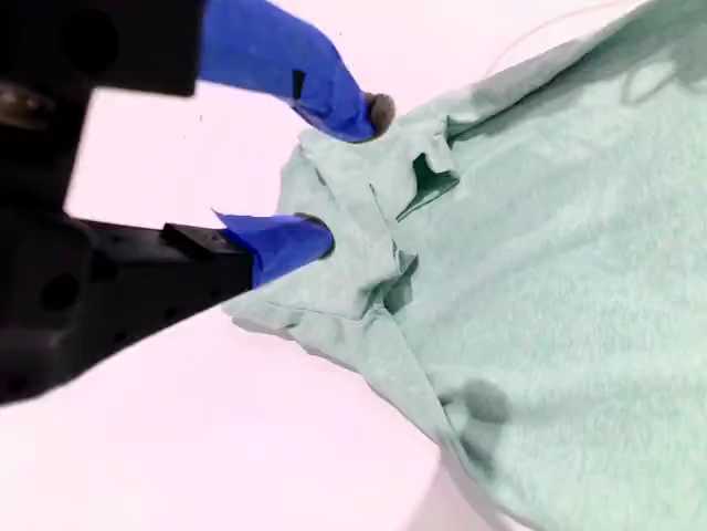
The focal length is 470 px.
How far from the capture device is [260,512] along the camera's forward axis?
225 millimetres

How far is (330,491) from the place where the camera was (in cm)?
20.5

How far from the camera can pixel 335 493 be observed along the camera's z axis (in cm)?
20.3

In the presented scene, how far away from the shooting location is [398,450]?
0.625ft

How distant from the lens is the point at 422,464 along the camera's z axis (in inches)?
7.20

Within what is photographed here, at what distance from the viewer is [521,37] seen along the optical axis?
0.719ft

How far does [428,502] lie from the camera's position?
0.581 feet
